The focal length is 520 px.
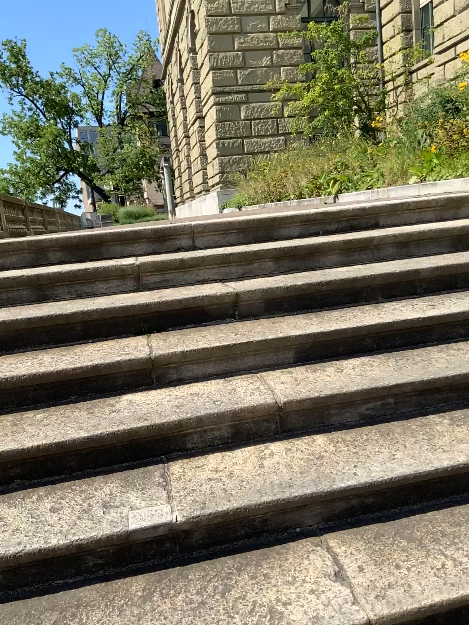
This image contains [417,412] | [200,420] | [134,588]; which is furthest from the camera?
[417,412]

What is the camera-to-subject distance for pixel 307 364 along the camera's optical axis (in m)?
2.04

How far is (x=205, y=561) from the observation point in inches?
55.3

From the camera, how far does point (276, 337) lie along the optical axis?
2.08 meters

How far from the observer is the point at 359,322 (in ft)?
7.04

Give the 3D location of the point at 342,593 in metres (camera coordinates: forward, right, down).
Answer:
(1.24, 0.26, 0.69)

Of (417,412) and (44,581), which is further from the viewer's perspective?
(417,412)

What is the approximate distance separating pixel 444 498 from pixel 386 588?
1.45ft

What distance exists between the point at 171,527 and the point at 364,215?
6.89 feet

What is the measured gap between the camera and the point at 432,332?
2.17 meters

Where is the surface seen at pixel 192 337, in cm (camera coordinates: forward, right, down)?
(206, -16, 12)

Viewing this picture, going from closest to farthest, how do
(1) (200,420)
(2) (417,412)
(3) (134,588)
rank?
(3) (134,588) → (1) (200,420) → (2) (417,412)

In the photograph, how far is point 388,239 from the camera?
276 cm

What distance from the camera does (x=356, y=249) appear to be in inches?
107

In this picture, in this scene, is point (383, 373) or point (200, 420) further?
point (383, 373)

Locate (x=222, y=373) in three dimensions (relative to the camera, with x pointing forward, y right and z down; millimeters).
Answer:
(2010, -43, 263)

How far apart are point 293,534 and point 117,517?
503mm

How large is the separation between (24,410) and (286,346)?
100cm

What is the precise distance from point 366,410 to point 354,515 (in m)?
0.43

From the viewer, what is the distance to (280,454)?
5.43ft

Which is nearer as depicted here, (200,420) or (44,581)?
(44,581)

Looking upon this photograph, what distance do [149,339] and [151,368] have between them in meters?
0.14

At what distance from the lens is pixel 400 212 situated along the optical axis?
301cm
